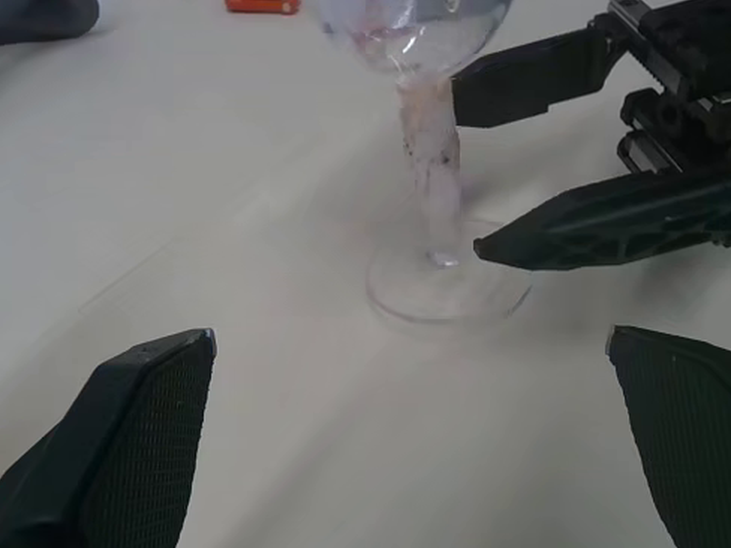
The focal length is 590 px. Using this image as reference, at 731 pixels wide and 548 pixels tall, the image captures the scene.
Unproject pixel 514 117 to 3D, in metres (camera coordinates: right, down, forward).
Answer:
(0.059, -0.061, 0.234)

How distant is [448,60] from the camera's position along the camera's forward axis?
0.160 metres

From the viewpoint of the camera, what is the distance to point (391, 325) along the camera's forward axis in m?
0.229

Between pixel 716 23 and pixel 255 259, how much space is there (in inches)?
7.63

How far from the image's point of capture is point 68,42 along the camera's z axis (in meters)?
0.497

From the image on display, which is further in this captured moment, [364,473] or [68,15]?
[68,15]

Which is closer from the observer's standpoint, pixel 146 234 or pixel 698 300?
pixel 698 300

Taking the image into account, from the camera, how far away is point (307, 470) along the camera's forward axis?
19.1 cm

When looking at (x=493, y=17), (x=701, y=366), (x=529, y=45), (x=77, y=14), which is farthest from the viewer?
(x=77, y=14)

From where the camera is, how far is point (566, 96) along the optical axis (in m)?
0.232

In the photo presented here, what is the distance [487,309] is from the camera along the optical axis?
0.227 metres

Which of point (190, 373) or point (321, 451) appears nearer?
point (190, 373)

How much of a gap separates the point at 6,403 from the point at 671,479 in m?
0.238

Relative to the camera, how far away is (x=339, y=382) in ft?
0.700

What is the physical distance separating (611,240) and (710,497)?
0.335ft

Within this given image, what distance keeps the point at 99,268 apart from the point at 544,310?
20.3 cm

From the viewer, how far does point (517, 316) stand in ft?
0.726

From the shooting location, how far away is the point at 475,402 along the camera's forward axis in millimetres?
198

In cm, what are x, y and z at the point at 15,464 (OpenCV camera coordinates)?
(-3.9, 2.1, 6.3)

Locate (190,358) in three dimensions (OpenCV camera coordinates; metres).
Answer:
(-0.027, 0.013, 0.091)

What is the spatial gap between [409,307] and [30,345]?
16.4 centimetres

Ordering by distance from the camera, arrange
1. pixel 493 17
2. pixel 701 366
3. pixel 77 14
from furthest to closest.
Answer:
pixel 77 14, pixel 493 17, pixel 701 366
